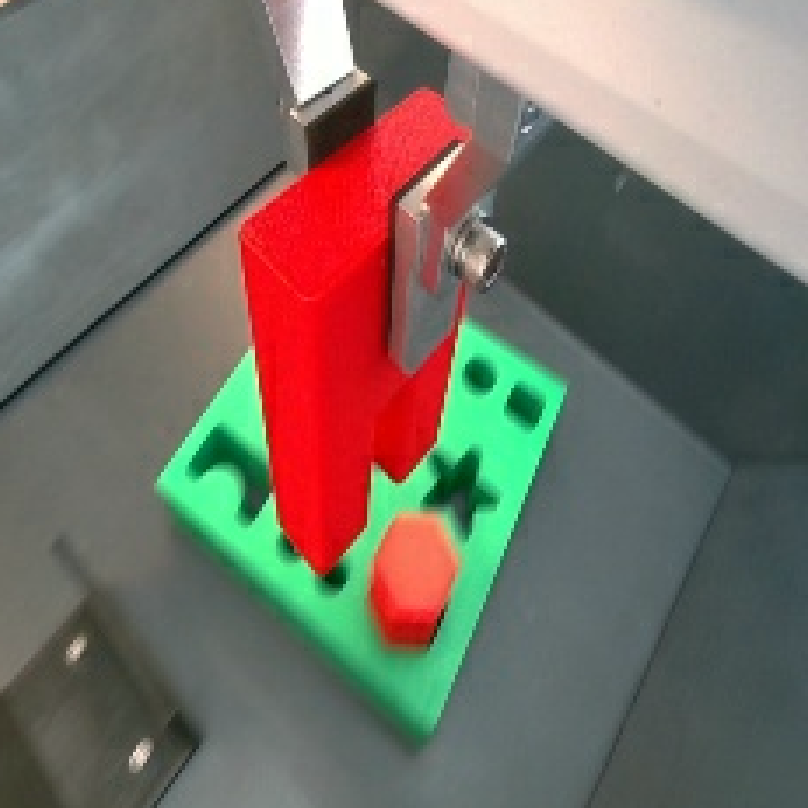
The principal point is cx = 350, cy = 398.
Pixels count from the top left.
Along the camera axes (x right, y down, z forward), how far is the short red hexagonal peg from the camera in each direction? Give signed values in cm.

4.0, 7.2, 32.1

